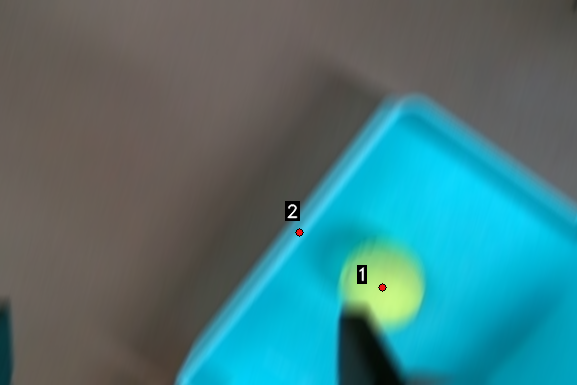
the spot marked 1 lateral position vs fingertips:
137 millimetres right
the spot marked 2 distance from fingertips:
232 millimetres
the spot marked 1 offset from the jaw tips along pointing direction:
242 millimetres
